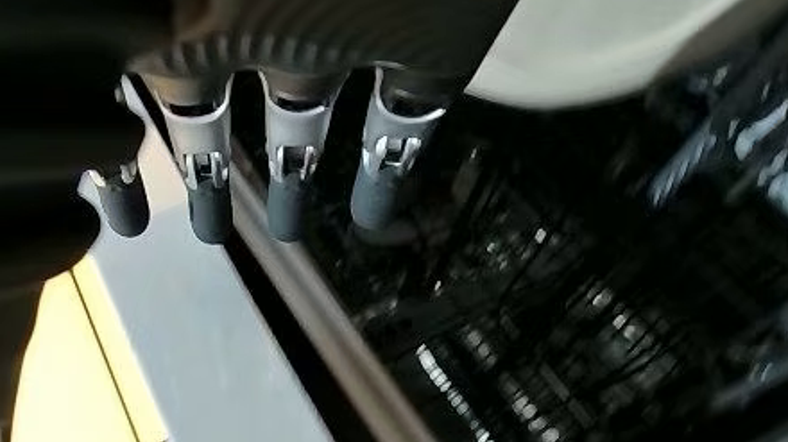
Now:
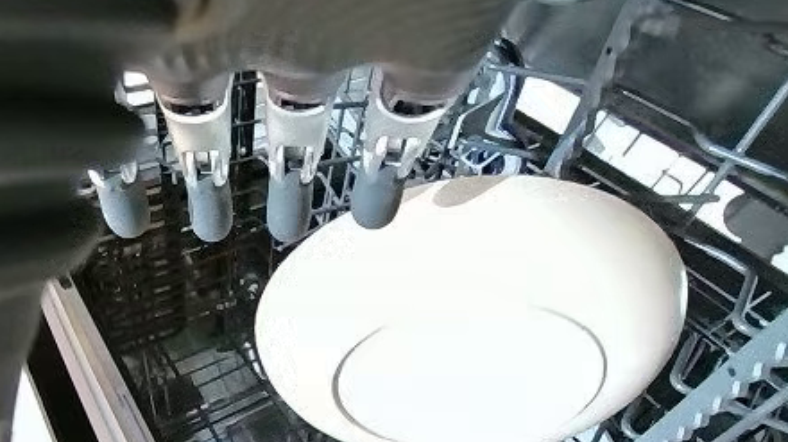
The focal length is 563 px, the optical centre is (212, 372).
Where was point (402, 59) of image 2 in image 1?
on the gripper
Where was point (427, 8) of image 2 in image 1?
on the gripper
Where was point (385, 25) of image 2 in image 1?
on the gripper
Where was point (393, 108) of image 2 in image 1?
on the gripper
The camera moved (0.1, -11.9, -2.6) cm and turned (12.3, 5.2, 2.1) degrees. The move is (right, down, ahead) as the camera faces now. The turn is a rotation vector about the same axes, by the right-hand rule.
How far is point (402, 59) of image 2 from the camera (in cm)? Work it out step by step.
Match in image 1: it moves with the camera, so can't triangulate
Depth: about 8.4 cm
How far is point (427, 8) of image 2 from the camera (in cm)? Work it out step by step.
Match in image 1: it moves with the camera, so can't triangulate
Depth: about 7.1 cm
